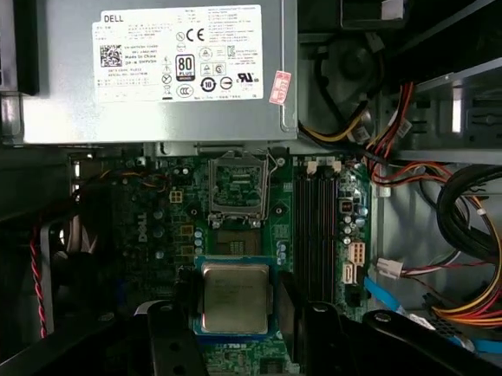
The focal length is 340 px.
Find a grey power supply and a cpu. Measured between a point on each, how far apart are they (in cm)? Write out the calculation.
Grey power supply: at (164, 56), depth ≈ 15.7 cm
Cpu: at (235, 297), depth ≈ 15.6 cm
Difference in the image plane ≈ 11.5 cm
Depth difference = 15.7 − 15.6 = 0.1 cm
Distance = √(difference in the image plane² + depth difference²) = √(11.5² + 0.1²) = 11.5 cm
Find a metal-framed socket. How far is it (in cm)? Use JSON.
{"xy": [240, 186], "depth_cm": 30.2}
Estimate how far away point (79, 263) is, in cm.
20.5
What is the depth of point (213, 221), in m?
0.302
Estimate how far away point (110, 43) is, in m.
0.157
